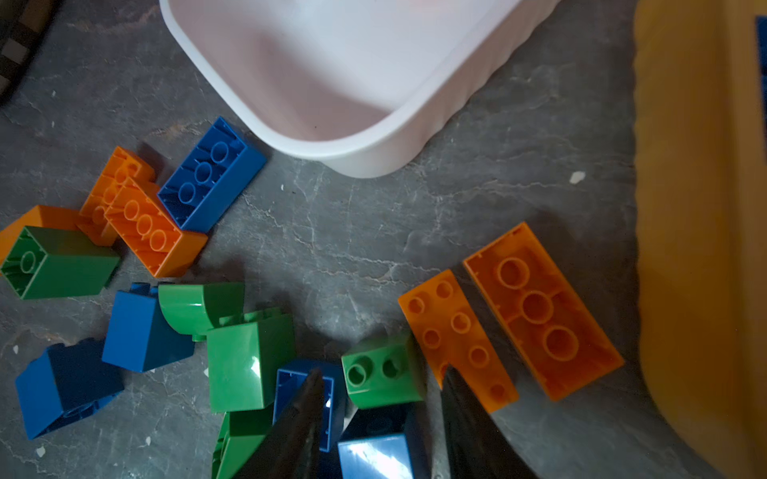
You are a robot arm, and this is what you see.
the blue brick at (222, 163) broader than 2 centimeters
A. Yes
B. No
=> A.
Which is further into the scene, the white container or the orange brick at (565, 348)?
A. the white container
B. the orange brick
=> A.
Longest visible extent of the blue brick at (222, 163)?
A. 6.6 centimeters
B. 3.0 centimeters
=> A.
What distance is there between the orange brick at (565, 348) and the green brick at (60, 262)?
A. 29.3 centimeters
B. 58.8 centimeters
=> A.
